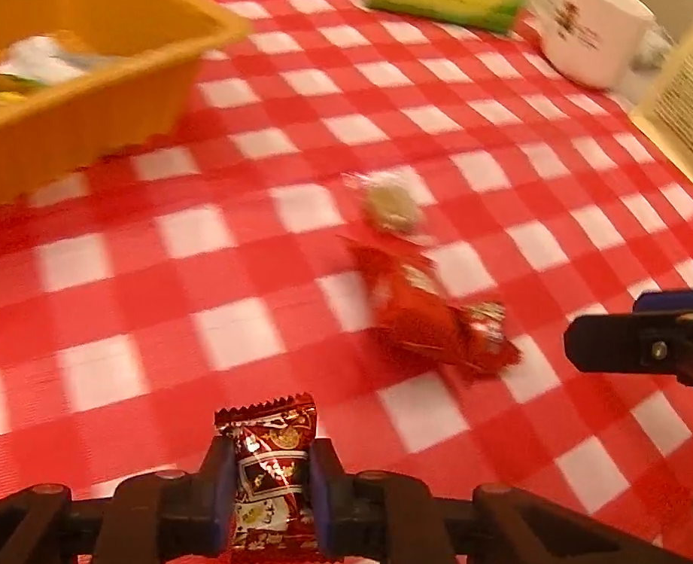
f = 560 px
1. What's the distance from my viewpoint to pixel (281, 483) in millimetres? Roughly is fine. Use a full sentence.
Pixel (281, 483) lies at roughly 137 mm from the camera.
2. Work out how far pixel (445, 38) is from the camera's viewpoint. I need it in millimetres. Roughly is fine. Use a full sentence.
The camera sees pixel (445, 38) at a depth of 420 mm.
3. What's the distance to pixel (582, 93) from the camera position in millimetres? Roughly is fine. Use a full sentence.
Pixel (582, 93) is at a depth of 420 mm.
